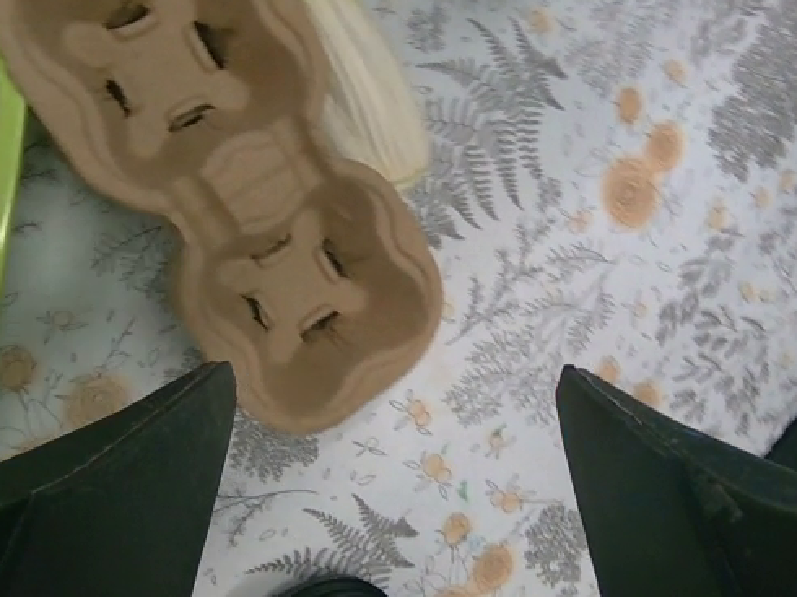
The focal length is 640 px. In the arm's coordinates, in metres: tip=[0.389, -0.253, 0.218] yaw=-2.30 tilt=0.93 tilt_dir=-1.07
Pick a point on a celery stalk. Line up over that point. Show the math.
Celery stalk: at (373, 117)
Where the gripper would land: (256, 335)
Error right in the picture ≈ 0.050 m
Error up in the picture ≈ 0.101 m
Picture right, in the arm's axes = (cos(yaw), sin(yaw)) = (cos(-2.30), sin(-2.30)) = (-0.666, -0.746)
Picture up, in the arm's axes = (-sin(yaw), cos(yaw)) = (0.746, -0.666)
Move = error right × picture right + error up × picture up = 0.050 × (-0.666, -0.746) + 0.101 × (0.746, -0.666) = (0.042, -0.105) m
Goal = tip + move = (0.389, -0.253) + (0.042, -0.105) = (0.431, -0.358) m
Length of the move = √(0.042² + (-0.105)²) = 0.113 m
Lined up before moving (within 0.02 m)? 0.113 ≥ 0.02, so no
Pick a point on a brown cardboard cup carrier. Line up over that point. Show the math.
Brown cardboard cup carrier: at (152, 30)
Where the gripper would land: (256, 335)
Error right in the picture ≈ -0.047 m
Error up in the picture ≈ 0.127 m
Picture right, in the arm's axes = (cos(yaw), sin(yaw)) = (cos(-2.30), sin(-2.30)) = (-0.666, -0.746)
Picture up, in the arm's axes = (-sin(yaw), cos(yaw)) = (0.746, -0.666)
Move = error right × picture right + error up × picture up = -0.047 × (-0.666, -0.746) + 0.127 × (0.746, -0.666) = (0.126, -0.050) m
Goal = tip + move = (0.389, -0.253) + (0.126, -0.050) = (0.515, -0.303) m
Length of the move = √(0.126² + (-0.050)²) = 0.136 m
Lined up before moving (within 0.02 m)? 0.136 ≥ 0.02, so no
